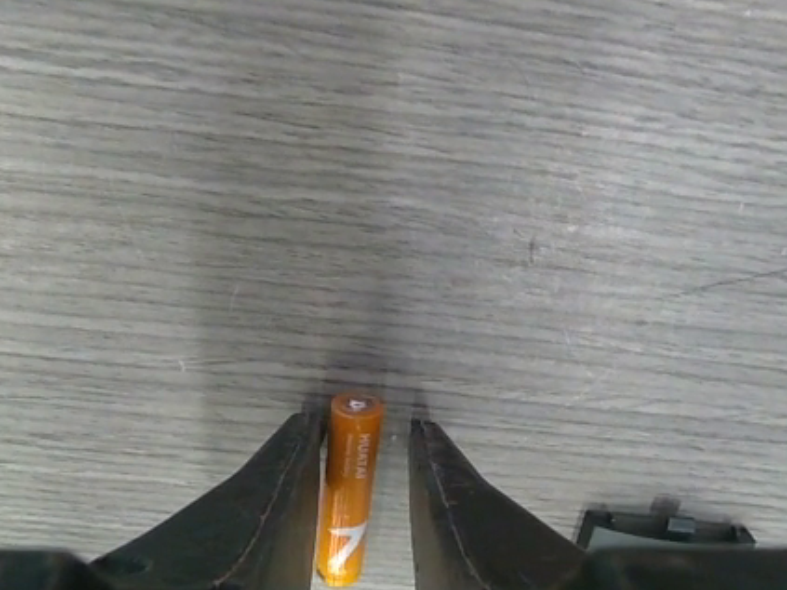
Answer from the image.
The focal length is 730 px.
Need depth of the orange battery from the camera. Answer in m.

0.144 m

